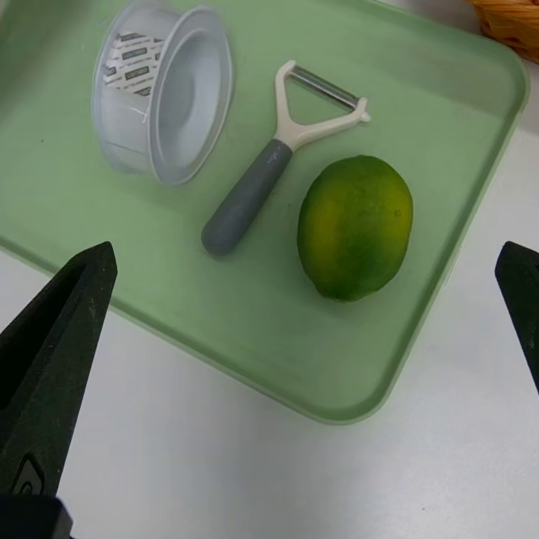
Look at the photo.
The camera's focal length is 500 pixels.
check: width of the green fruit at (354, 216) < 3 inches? yep
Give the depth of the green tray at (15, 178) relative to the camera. It's about 14.6 inches away.
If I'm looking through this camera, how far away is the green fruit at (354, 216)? Its depth is about 10.4 inches.
